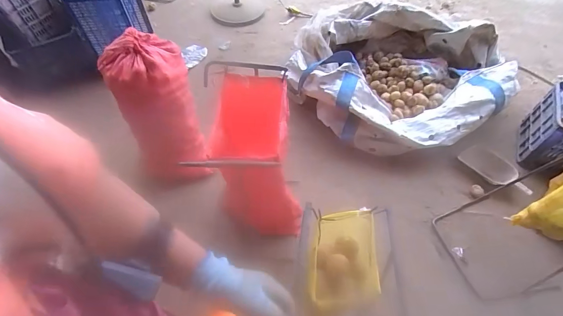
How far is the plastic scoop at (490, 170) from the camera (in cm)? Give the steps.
Endpoints: (467, 148), (530, 195)
Physical span ~ 36.5 cm
Span in pixels = sqrt((530 - 467)**2 + (195 - 148)**2) = 79 px
Focal length ~ 300 px
Depth = focal length * physical span / span in pixels = 300 * 36.5 / 79 = 138.6 cm
